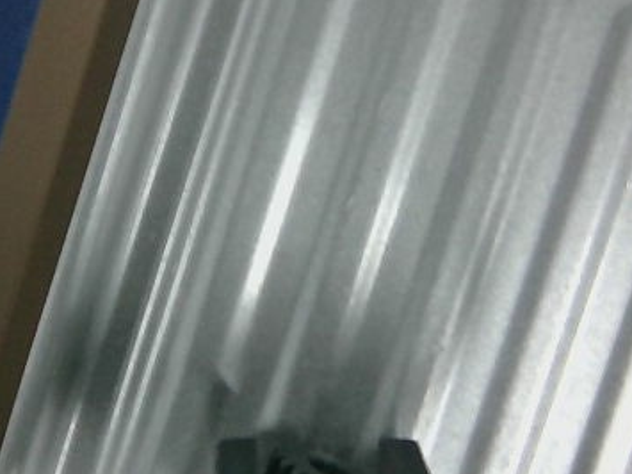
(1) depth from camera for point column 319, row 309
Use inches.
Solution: 6in.
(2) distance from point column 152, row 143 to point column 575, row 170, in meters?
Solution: 0.08m.
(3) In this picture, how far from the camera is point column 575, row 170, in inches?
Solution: 6in.
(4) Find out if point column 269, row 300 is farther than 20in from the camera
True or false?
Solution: False.
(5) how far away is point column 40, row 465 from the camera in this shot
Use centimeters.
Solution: 16cm.
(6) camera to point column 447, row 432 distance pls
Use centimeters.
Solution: 16cm.
